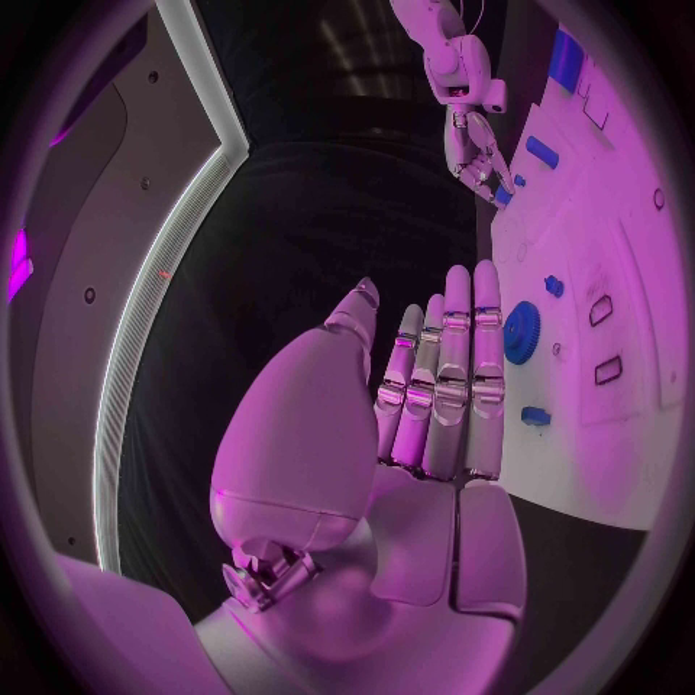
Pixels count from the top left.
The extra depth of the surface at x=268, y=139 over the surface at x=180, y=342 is 17.5 inches.
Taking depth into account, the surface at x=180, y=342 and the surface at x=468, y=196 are 56.8 inches apart.
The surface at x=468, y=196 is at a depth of 27.0 inches.
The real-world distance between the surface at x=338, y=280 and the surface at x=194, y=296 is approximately 29.5 inches.
